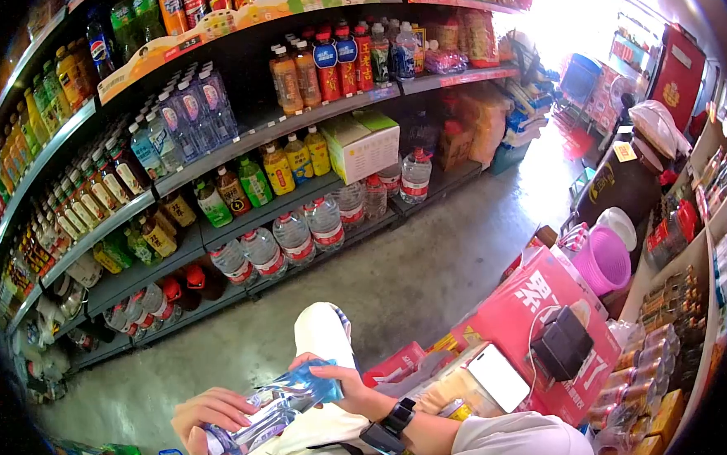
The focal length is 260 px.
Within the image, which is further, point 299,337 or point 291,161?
point 291,161

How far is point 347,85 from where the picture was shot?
73.5 cm

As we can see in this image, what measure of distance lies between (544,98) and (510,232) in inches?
37.38

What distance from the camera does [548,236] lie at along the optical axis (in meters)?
1.118

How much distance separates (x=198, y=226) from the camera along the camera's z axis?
889 mm

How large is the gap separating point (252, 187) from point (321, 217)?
0.348 metres

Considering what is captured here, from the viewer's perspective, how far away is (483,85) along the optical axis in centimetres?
123.5

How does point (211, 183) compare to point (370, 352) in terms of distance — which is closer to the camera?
point (211, 183)

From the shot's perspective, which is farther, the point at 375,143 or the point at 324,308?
the point at 375,143

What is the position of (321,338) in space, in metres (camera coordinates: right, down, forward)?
(-0.107, 0.289, 0.611)

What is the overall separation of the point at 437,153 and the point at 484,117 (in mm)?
390

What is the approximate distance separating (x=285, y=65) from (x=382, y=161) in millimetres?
551

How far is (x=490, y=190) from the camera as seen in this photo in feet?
5.531

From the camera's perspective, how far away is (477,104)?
4.337ft

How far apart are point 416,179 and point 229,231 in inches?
36.66

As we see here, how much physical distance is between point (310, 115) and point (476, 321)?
72.8 centimetres

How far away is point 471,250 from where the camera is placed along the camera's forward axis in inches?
55.53

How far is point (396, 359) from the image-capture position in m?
0.798

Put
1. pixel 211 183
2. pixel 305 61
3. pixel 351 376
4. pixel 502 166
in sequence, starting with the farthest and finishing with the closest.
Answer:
1. pixel 502 166
2. pixel 211 183
3. pixel 305 61
4. pixel 351 376

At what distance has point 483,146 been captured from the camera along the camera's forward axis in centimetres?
150.5

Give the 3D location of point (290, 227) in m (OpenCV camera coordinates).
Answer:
(-0.313, 0.001, 1.070)

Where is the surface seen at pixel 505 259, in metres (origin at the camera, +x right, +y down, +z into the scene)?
(0.883, 0.209, 1.404)

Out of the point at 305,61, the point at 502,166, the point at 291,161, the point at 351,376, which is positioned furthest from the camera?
the point at 502,166
